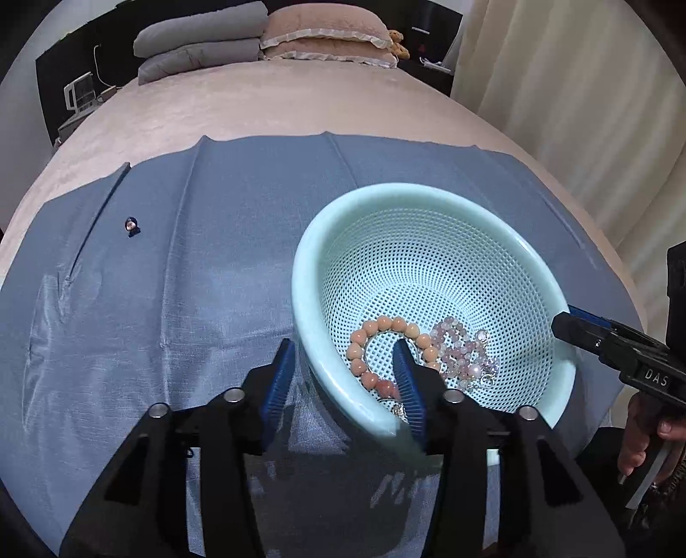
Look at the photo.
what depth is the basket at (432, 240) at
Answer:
8.9 in
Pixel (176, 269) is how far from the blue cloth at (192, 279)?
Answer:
0.7 in
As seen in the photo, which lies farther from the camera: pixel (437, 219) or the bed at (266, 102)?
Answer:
the bed at (266, 102)
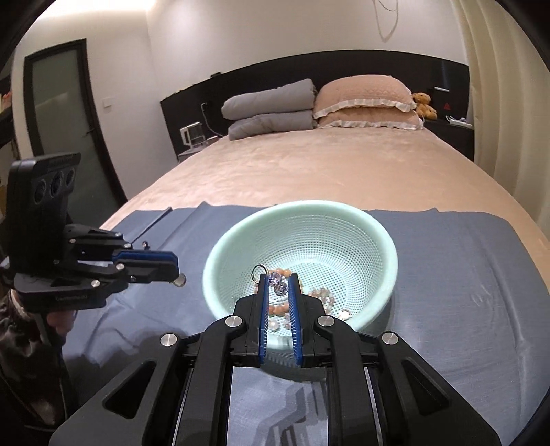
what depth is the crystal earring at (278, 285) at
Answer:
5.0 in
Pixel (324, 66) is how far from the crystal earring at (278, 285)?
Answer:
67.4 in
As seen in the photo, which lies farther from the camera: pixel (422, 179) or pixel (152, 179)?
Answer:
pixel (152, 179)
